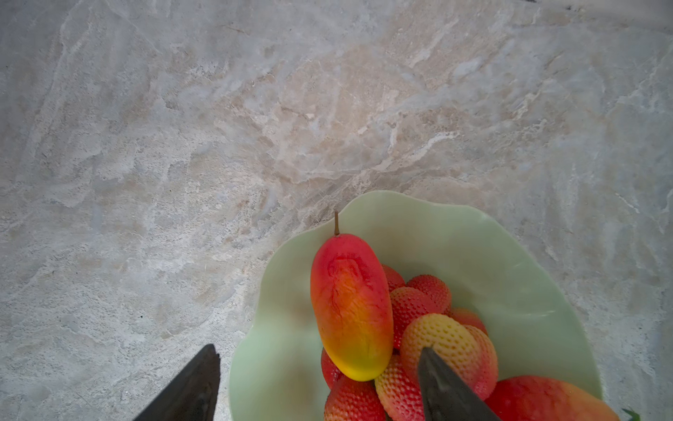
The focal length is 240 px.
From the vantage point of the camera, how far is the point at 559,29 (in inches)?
10.07

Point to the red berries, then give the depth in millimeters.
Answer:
[440, 339], 118 millimeters

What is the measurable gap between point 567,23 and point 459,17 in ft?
0.385

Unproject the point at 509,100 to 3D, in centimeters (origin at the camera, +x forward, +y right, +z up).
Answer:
(24.3, 18.6, 11.2)

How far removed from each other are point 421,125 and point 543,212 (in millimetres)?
139

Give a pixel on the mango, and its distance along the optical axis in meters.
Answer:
(351, 310), 0.122 meters

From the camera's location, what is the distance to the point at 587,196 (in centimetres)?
22.9

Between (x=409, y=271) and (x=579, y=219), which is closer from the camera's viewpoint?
(x=409, y=271)

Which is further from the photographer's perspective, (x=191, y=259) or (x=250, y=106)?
(x=250, y=106)

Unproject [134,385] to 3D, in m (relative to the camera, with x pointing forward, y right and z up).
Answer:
(0.199, -0.165, -0.132)

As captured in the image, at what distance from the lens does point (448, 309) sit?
0.174 metres

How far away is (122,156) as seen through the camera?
22.9 cm

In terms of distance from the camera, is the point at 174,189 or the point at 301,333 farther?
the point at 174,189

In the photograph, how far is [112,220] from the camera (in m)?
0.220

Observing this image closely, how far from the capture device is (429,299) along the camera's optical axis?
0.505 ft

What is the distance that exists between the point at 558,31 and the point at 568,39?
0.50 inches

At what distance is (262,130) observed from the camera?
0.235m

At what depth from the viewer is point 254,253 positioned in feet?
0.712

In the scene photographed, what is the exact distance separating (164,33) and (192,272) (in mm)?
237

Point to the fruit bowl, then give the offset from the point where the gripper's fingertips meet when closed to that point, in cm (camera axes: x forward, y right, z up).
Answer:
(473, 247), offset (7.6, 10.4, 3.0)
